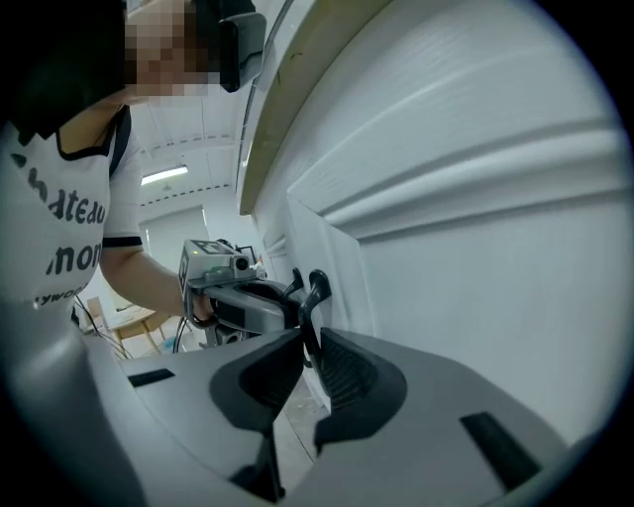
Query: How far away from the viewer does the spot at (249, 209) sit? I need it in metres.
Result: 0.360 m
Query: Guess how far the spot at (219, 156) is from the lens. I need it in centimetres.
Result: 229.1 cm
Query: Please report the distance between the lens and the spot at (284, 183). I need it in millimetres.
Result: 179 mm
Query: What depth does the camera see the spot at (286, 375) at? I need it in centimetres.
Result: 8.1 cm
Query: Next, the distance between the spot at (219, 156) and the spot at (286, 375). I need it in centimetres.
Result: 348.4 cm
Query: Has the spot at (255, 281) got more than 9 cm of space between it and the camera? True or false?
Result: true
